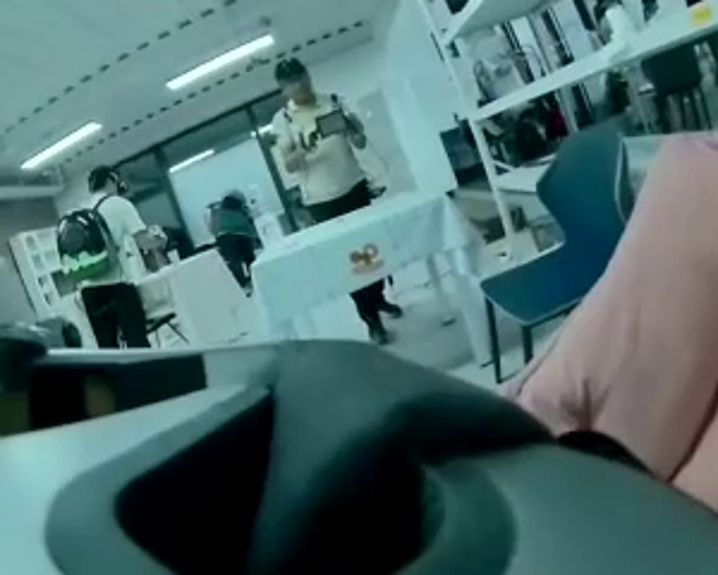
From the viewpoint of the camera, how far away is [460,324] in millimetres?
2036

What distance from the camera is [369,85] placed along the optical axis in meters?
4.296

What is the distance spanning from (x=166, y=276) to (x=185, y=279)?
0.181 meters

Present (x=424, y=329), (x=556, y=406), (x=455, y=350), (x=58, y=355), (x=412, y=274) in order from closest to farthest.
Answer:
(x=58, y=355), (x=556, y=406), (x=455, y=350), (x=424, y=329), (x=412, y=274)

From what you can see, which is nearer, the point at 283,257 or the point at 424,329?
the point at 283,257

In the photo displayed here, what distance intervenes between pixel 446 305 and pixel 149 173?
4475 mm

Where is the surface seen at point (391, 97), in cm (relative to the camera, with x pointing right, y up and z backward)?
(49.2, 245.4, -432.1)

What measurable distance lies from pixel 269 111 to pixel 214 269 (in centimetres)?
275.4

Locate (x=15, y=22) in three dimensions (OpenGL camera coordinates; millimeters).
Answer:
(-2384, 1754, -1373)

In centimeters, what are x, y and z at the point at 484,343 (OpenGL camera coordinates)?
(53.6, -24.8, -157.4)

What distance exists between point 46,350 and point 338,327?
2.440 meters

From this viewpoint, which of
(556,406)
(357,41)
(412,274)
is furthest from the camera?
(357,41)

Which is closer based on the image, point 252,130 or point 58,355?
point 58,355

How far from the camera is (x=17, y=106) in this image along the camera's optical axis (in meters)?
2.331

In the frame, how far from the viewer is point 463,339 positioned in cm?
190.1

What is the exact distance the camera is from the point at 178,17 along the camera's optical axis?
2.370m

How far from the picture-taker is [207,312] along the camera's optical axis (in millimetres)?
2512

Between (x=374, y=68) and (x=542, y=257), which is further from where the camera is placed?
(x=374, y=68)

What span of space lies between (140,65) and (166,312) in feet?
8.176

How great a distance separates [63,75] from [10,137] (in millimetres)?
1261

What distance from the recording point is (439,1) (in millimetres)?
4230

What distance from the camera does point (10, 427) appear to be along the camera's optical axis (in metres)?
0.088

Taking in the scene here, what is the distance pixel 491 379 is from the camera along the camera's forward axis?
5.016 ft
